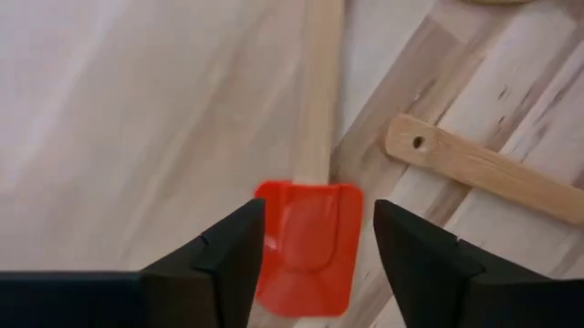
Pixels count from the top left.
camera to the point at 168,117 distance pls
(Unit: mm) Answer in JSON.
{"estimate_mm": 156}
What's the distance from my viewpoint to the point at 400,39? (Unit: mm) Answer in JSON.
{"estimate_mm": 161}
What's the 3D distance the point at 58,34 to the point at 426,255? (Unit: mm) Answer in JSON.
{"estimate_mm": 186}
